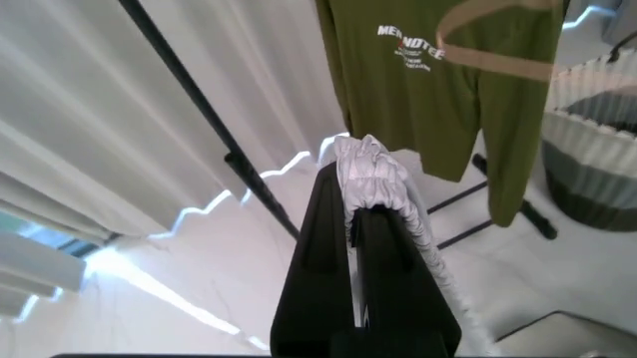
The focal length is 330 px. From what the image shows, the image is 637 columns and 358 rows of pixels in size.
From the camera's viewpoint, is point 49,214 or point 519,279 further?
point 49,214

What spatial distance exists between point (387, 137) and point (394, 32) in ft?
1.034

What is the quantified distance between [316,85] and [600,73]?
0.946 meters

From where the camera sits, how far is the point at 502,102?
53.9 centimetres

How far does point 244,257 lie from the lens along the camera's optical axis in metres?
1.411

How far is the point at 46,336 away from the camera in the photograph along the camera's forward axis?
148.0 centimetres

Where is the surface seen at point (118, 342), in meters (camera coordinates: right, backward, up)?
(-0.851, -1.349, -0.697)

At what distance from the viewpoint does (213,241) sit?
4.957 feet

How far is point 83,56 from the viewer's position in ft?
3.266

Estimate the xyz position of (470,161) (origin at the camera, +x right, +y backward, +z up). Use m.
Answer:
(0.633, -1.343, 0.074)

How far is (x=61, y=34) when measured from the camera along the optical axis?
36.81 inches

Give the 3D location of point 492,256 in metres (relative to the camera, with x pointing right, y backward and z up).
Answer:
(0.601, -1.109, -0.269)

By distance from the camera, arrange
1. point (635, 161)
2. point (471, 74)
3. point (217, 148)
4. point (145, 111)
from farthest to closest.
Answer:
point (217, 148) > point (145, 111) > point (635, 161) > point (471, 74)

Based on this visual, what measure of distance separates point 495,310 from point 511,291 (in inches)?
3.28

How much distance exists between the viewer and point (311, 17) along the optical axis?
3.791 ft

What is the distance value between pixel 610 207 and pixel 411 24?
0.859 metres

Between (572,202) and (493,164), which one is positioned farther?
(572,202)

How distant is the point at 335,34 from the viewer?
719 millimetres

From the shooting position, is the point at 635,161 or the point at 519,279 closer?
the point at 635,161

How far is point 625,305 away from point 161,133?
1646 millimetres

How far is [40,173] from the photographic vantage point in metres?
1.213

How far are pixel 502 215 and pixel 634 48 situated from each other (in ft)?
1.926

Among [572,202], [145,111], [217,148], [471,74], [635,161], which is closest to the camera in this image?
[471,74]
